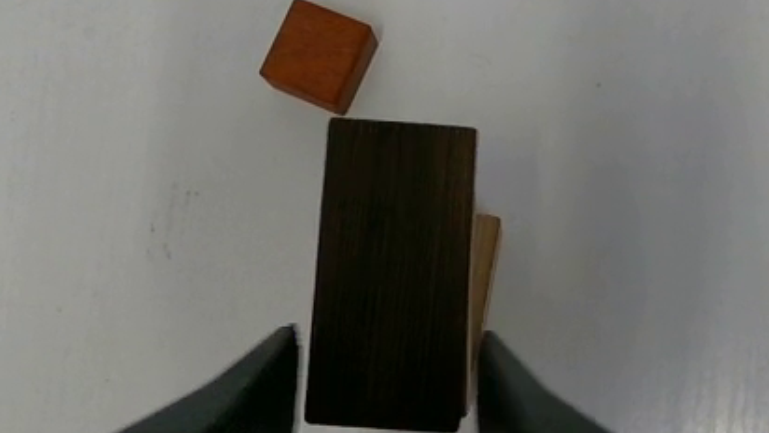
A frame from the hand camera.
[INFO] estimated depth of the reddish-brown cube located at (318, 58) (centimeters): 24.4
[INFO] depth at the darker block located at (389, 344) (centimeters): 13.9
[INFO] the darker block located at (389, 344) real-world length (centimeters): 5.9
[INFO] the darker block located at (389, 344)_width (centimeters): 2.9
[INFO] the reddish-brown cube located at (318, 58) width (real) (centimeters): 3.2
